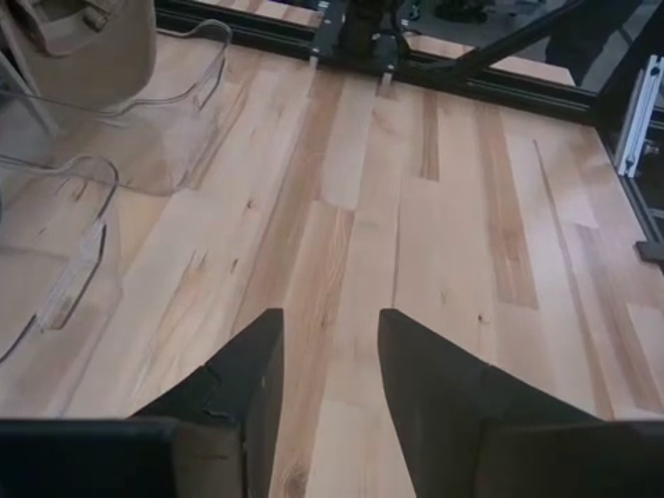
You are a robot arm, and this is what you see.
From where the picture was taken, the surface at <199, 378> is about 7 cm away.
The surface at <67, 325> has a depth from the camera of 31 cm.
The difference in camera distance, the surface at <364, 111> minus the surface at <497, 328>, is 20 cm.
Comparing the surface at <3, 217> with the surface at <253, 141>, the object at greater depth is the surface at <253, 141>.
